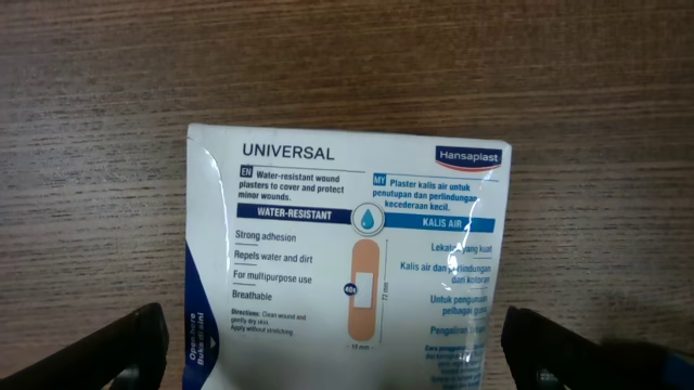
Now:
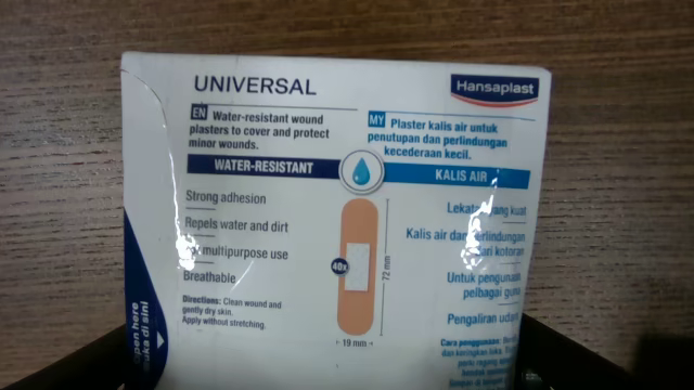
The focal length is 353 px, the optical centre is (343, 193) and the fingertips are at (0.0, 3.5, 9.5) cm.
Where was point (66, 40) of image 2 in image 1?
[123, 96]
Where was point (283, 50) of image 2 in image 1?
[301, 105]
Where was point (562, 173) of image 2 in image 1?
[533, 205]
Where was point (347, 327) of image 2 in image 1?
[355, 335]
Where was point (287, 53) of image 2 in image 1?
[310, 120]
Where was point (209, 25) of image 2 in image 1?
[240, 83]
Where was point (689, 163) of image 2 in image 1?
[638, 196]
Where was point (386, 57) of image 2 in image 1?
[387, 124]
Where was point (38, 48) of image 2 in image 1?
[100, 102]
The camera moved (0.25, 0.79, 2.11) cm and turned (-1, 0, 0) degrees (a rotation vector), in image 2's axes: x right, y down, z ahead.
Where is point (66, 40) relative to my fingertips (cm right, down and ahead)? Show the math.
In image 1: (123, 96)
Lens distortion: small
Corrected for the turn = (123, 96) rotated by (1, 0, 0) degrees = (122, 89)
Parallax in x = 122 - 66 = 56 px
Pixels from centre = 122 - 343 = -221 px
Depth = (focal length * move right - pixels from centre * move ahead) / parallax = (353 * 0.25 - (-221) * 2.11) / 56 = (88.25 - (-466.31)) / 56 = 554.56 / 56 = 9.9 cm
Right of the camera ~ -7.9 cm
Down from the camera ~ -4.4 cm
Offset = (right, down, depth) - fingertips = (-7.9, -4.4, 9.9) - (0.0, 3.5, 9.5) = (-7.9, -7.9, 0.4) cm
Between the fingers? no
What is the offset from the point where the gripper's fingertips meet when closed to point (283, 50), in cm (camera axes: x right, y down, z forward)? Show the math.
In image 1: (301, 105)
Lens distortion: small
Corrected for the turn = (301, 105) rotated by (1, 0, 0) degrees = (301, 98)
Parallax in y = 98 - 50 = 48 px
Pixels from centre = 98 - 193 = -95 px
Depth = (focal length * move down - pixels from centre * move ahead) / parallax = (353 * 0.79 - (-95) * 2.11) / 48 = (278.87 - (-200.45)) / 48 = 479.32 / 48 = 10.0 cm
Right of the camera = (x - centre x) * depth / focal length = (283 - 343) * 10.0 / 353 = -1.7 cm
Down from the camera = (y - centre y) * depth / focal length = (50 - 193) * 10.0 / 353 = -4.1 cm
Offset = (right, down, depth) - fingertips = (-1.7, -4.1, 10.0) - (0.0, 3.5, 9.5) = (-1.7, -7.6, 0.5) cm
Between the fingers? no
